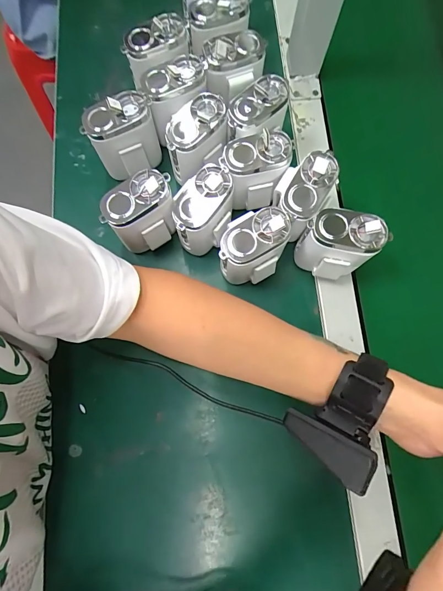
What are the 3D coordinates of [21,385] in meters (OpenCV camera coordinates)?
(-0.155, 0.070, 0.263)

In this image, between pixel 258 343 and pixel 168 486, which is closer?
pixel 258 343

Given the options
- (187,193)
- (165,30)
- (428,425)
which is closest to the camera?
(428,425)

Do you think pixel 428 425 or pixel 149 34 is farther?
pixel 149 34

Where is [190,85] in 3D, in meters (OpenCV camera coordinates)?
(-0.032, -0.214, 0.345)

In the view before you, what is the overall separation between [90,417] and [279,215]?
0.274 metres

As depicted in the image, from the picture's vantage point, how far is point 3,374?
0.236m

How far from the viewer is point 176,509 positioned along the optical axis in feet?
1.105

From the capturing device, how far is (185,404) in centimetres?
35.0

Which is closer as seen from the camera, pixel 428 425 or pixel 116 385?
pixel 428 425

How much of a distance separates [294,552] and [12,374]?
31.2 centimetres

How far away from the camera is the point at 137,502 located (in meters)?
0.336

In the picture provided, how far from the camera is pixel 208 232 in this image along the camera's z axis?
340mm

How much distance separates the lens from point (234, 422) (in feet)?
1.138

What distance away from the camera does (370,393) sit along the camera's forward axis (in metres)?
0.236

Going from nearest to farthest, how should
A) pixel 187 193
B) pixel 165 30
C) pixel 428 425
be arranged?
pixel 428 425 → pixel 187 193 → pixel 165 30

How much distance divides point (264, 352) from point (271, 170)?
0.179 meters

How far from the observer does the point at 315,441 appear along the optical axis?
0.829 ft

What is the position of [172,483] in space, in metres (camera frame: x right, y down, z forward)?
(-0.050, 0.189, 0.341)

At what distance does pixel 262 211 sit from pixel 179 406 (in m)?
0.211

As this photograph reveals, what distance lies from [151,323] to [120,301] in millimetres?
32

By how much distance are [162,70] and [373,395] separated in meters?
0.353

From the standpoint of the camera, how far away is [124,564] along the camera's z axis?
1.064 feet
